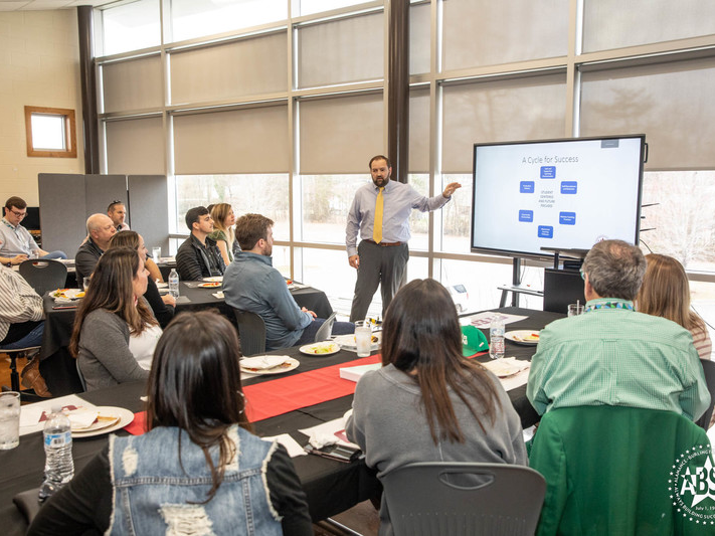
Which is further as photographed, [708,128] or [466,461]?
[708,128]

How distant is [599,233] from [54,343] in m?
3.49

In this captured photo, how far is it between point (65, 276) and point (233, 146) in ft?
9.90

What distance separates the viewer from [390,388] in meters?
1.51

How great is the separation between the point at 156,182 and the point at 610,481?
766 cm

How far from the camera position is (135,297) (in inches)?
99.1

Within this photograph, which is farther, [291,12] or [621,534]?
[291,12]

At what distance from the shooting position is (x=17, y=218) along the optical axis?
6721mm

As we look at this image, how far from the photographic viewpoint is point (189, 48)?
793 cm

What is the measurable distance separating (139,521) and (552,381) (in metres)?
1.15

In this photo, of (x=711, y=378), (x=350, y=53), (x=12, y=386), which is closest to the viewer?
(x=711, y=378)

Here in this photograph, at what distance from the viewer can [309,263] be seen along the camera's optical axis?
7.31 m

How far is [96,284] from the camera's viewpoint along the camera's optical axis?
240 cm

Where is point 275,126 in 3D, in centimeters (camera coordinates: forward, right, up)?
(723, -95, 163)

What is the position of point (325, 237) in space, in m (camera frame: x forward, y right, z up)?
(7.07, -0.36, 0.34)

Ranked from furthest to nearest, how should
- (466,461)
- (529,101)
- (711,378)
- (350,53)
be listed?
(350,53), (529,101), (711,378), (466,461)

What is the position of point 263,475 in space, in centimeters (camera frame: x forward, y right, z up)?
(117, -17, -39)

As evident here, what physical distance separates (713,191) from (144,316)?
415 cm

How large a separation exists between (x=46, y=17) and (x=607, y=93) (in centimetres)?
758

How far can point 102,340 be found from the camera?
2.34 m

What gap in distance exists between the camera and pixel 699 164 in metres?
4.58

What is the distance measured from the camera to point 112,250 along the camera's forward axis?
2428 mm

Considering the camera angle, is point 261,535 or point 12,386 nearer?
point 261,535
